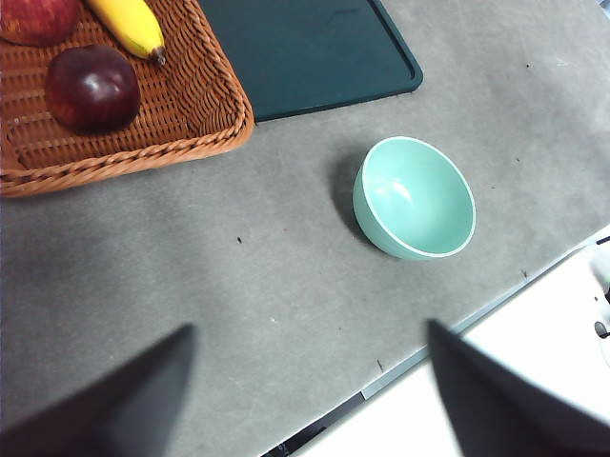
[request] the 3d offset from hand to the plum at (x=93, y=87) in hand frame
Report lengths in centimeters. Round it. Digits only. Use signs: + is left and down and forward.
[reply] (14, -6, 20)
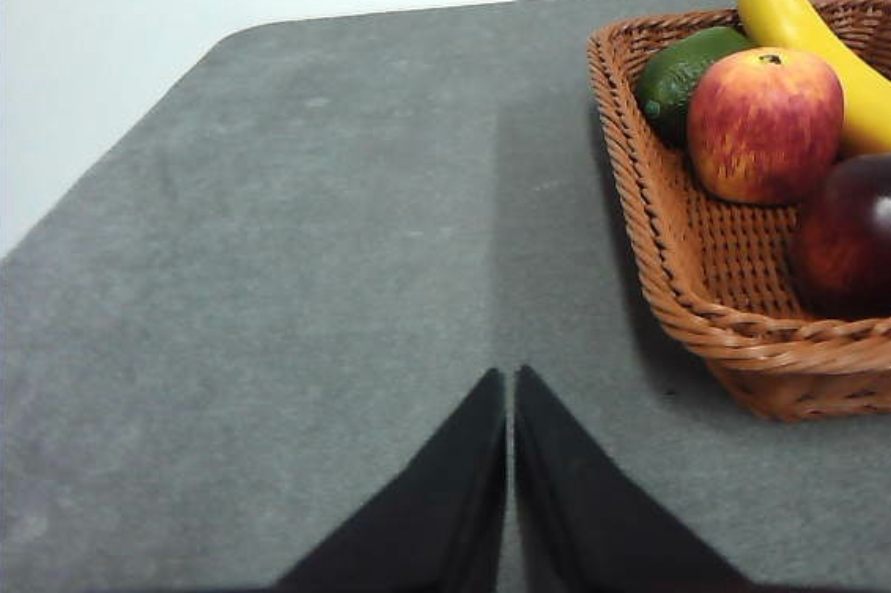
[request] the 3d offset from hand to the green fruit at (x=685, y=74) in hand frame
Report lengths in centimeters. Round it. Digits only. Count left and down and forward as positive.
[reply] (-9, -1, 27)
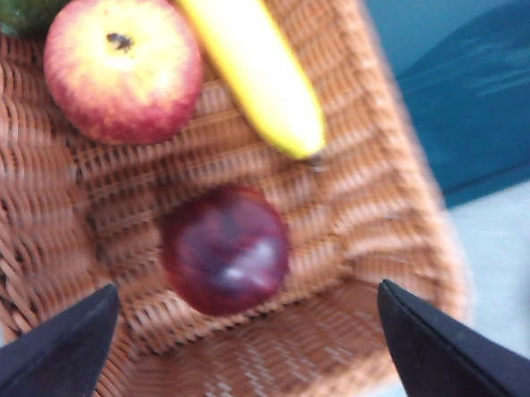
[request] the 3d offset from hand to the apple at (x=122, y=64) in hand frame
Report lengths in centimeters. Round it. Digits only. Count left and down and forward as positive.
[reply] (5, -6, 7)
